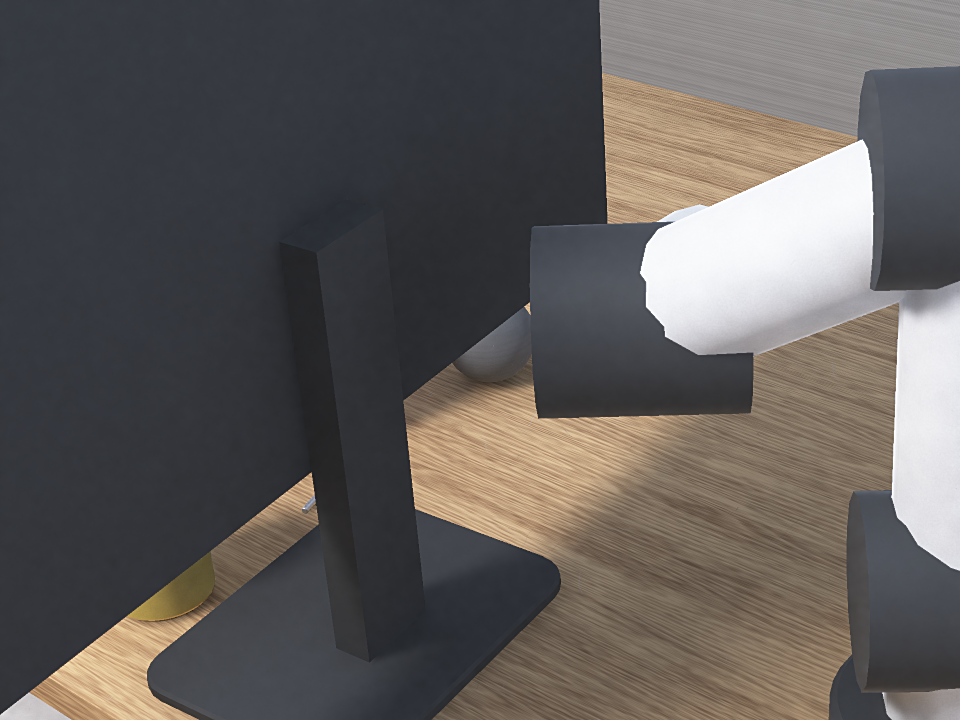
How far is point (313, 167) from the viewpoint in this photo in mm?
966

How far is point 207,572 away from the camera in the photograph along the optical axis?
1.150 meters

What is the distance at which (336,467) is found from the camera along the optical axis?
1015 millimetres

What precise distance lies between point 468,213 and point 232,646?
0.959 ft

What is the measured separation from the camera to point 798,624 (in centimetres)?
110.0

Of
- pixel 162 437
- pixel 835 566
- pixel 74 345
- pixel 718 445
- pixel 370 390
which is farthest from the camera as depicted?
pixel 718 445

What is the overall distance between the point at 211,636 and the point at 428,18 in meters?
0.388

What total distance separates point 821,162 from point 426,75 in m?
0.248

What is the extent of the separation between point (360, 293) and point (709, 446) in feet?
1.215

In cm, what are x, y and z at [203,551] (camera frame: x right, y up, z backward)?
(-14.4, -10.0, -97.1)

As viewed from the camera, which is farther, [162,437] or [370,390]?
[370,390]

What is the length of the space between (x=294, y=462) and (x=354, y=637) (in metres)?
0.125

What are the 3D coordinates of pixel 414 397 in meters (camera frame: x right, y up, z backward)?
(-0.047, -0.027, -1.345)

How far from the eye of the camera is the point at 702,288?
2.966 feet

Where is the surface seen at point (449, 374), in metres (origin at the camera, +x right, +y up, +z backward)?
(-0.022, -0.011, -1.369)

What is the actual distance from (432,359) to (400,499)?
0.091 metres

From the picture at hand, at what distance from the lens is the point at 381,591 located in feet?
3.521

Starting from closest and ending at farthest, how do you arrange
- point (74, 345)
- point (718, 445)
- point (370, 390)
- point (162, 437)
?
1. point (74, 345)
2. point (162, 437)
3. point (370, 390)
4. point (718, 445)

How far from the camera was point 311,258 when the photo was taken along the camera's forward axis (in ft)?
3.106

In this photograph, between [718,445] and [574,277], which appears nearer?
[574,277]

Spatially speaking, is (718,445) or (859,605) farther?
(718,445)

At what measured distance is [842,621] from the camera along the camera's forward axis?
3.607ft

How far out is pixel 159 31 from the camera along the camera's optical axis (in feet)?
2.785
